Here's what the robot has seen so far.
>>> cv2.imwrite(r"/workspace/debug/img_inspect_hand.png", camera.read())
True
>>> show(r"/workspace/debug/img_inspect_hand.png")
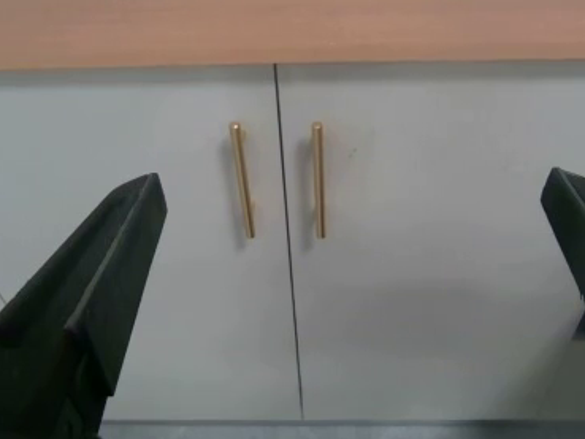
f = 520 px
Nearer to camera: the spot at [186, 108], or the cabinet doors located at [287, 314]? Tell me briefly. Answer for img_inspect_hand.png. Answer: The spot at [186, 108], it seems.
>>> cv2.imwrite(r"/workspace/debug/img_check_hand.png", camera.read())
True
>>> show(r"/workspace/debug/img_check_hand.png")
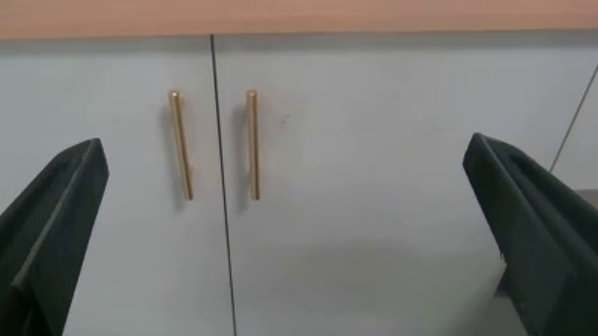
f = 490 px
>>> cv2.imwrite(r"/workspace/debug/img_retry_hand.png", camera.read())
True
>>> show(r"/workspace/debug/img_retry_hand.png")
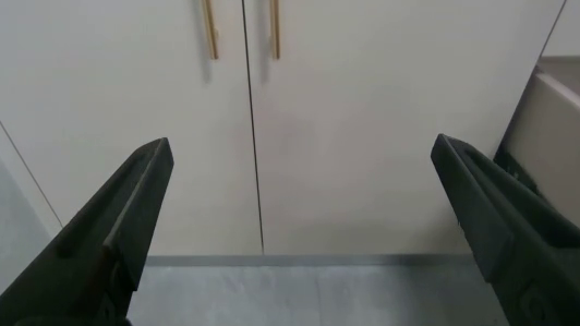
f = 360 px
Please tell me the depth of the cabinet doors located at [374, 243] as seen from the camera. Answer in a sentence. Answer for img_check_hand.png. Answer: The cabinet doors located at [374, 243] sit about 685 mm away.
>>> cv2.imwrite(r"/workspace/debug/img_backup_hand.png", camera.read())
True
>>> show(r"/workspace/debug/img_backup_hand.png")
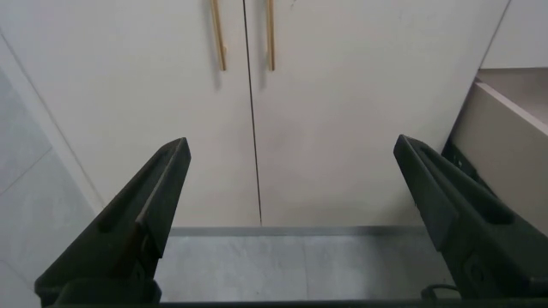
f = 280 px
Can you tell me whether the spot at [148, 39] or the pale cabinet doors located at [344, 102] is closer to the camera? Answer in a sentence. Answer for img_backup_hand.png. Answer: The nearer one is the spot at [148, 39].
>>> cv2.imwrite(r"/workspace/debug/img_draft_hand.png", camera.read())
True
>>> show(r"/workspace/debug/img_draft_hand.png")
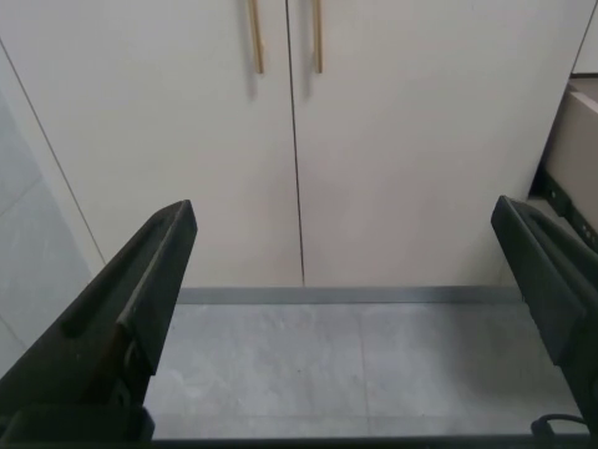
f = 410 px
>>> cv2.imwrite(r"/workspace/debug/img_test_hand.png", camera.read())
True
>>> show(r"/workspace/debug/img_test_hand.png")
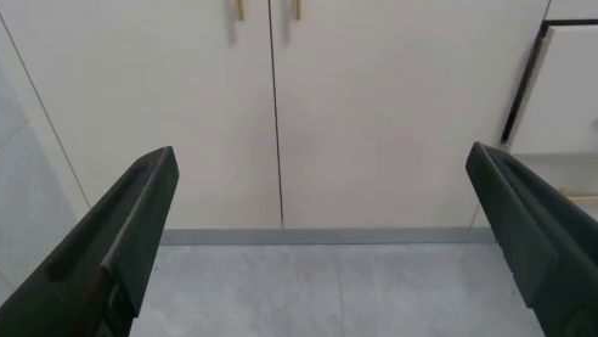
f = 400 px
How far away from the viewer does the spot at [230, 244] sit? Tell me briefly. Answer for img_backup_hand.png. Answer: 843 mm or so.
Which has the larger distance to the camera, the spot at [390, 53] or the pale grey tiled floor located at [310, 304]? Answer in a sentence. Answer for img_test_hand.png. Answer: The pale grey tiled floor located at [310, 304] is further away.
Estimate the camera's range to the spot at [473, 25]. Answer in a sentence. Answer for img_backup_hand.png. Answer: The spot at [473, 25] sits about 441 mm away.
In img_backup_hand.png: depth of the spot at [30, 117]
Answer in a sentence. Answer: The camera is 518 mm from the spot at [30, 117].
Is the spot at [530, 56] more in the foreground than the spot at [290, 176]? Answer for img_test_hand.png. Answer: Yes.
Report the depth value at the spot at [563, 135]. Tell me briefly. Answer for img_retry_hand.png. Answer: About 488 mm.
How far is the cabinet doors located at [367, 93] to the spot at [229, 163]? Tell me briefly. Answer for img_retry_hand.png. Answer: Around 248 mm.
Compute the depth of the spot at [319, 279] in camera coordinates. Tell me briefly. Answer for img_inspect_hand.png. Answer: About 662 mm from the camera.
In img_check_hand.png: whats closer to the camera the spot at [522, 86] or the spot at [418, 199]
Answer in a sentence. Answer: The spot at [522, 86] is nearer.
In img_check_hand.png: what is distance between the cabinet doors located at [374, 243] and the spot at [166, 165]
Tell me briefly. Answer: 306 mm
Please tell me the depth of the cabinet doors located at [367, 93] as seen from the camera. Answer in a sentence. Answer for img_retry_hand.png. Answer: The cabinet doors located at [367, 93] sit about 519 mm away.
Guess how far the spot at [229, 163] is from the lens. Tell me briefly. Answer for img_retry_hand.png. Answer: About 591 mm.
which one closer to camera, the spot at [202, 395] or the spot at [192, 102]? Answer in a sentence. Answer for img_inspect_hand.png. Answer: That would be the spot at [192, 102].
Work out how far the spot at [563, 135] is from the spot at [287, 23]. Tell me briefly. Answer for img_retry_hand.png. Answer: Roughly 400 mm.
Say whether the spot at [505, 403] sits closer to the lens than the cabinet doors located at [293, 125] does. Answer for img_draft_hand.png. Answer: No.
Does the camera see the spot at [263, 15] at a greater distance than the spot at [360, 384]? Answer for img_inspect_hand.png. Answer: No.
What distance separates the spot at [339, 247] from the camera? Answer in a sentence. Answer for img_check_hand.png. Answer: That's 684 mm.
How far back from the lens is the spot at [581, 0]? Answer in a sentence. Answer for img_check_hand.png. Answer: I'd say 508 mm.
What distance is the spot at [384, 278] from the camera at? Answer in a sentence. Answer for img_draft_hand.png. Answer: It's about 839 mm away.
